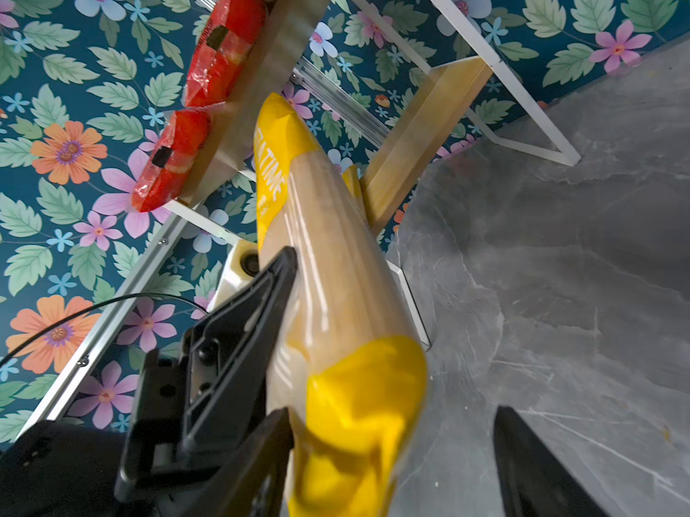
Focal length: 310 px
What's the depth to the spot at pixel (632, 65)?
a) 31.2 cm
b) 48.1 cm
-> a) 31.2 cm
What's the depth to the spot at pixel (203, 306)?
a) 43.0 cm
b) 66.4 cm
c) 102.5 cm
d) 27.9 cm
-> b) 66.4 cm
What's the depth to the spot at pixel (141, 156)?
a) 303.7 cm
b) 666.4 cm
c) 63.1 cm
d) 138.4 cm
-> c) 63.1 cm
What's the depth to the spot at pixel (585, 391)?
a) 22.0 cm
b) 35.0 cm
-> a) 22.0 cm
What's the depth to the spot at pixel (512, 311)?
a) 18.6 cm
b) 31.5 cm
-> b) 31.5 cm
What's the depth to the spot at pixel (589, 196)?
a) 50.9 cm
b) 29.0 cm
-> b) 29.0 cm
